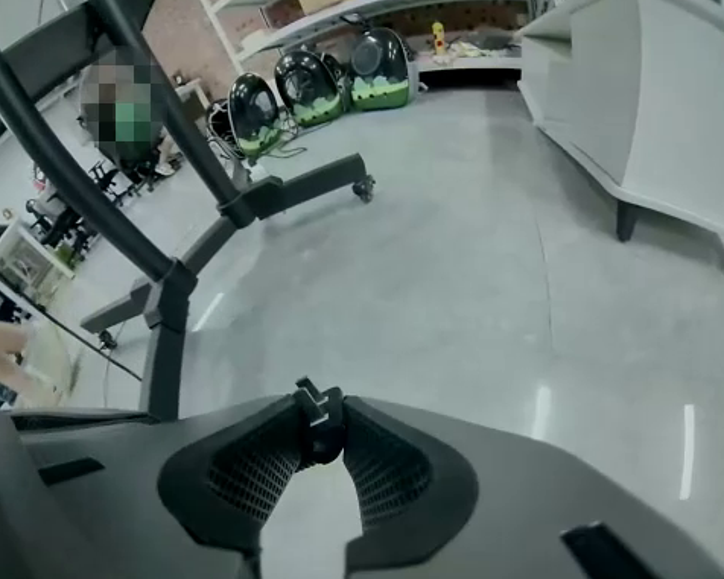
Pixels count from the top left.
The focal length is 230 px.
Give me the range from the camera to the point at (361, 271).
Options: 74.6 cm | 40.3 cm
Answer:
40.3 cm
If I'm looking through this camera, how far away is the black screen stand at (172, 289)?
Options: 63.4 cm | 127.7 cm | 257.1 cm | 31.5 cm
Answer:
31.5 cm
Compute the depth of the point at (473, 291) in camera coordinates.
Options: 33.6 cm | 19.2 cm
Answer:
33.6 cm
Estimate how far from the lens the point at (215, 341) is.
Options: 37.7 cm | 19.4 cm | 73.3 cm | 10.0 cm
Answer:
37.7 cm
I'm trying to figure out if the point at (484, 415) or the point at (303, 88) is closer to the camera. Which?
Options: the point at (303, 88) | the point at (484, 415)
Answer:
the point at (484, 415)
